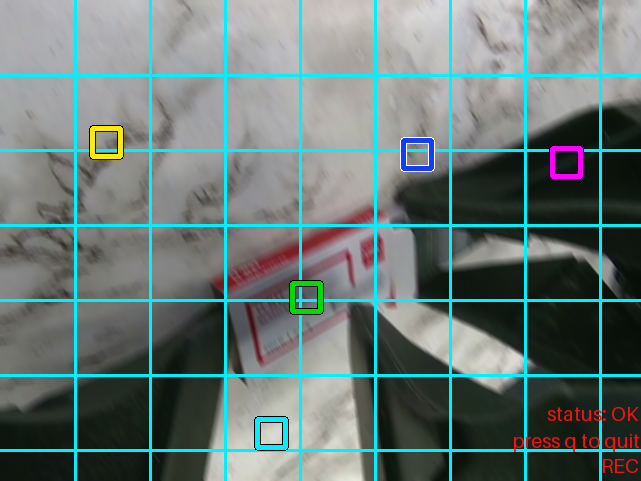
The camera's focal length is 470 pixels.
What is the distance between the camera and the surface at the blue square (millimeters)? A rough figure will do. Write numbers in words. One hundred eighty-five millimetres
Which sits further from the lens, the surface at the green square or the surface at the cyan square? The surface at the cyan square
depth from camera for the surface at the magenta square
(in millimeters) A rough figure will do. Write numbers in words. One hundred fifty-five millimetres
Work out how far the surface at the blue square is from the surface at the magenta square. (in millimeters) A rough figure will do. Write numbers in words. Fifty-three millimetres
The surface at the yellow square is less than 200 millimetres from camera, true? Yep
